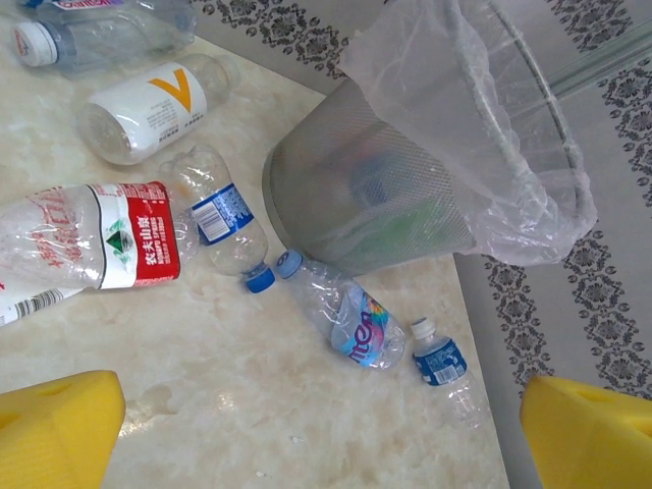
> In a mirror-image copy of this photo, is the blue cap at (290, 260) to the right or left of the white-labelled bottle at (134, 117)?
left
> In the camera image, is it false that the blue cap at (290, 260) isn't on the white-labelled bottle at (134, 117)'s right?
yes
